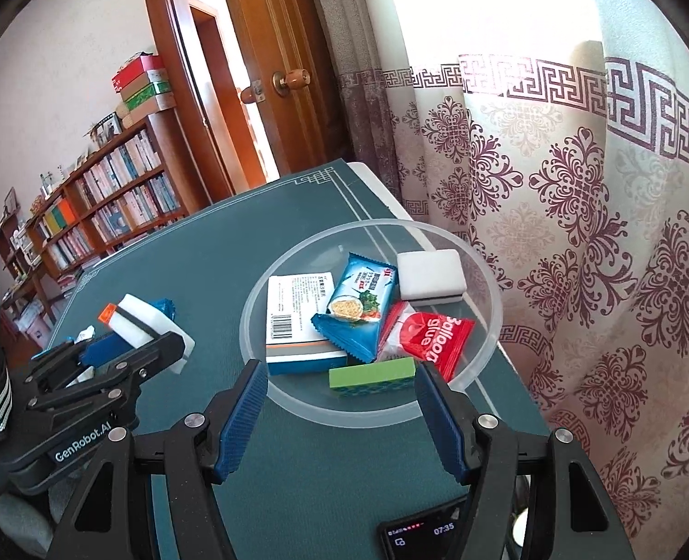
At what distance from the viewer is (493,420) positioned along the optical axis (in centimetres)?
7.1

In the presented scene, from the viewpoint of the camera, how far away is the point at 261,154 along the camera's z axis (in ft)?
7.876

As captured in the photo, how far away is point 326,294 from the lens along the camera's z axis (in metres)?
0.260

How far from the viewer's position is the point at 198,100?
1.069m

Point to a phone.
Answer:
[424,537]

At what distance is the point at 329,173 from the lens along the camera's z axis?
0.547m

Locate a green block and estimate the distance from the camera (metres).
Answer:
(372, 374), 0.184 metres

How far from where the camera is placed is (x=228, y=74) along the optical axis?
174.8 cm

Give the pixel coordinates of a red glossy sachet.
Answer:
[431, 337]

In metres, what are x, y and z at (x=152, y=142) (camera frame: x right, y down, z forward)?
(-0.922, -0.678, 1.011)

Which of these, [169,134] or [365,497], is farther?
[169,134]

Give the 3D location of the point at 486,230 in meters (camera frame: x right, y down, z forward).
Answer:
(0.187, -0.066, 0.336)

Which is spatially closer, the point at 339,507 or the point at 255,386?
the point at 255,386

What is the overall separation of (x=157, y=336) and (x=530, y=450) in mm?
188

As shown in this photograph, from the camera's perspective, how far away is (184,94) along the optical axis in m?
1.005

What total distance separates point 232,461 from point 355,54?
37.99 inches

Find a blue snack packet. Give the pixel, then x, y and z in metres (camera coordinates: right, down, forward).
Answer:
[357, 307], at (0.010, 0.022, 0.219)

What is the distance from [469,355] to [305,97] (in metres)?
0.784

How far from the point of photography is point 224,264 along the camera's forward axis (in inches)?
15.17

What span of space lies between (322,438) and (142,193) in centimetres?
155.3

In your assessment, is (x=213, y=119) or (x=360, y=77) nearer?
(x=360, y=77)
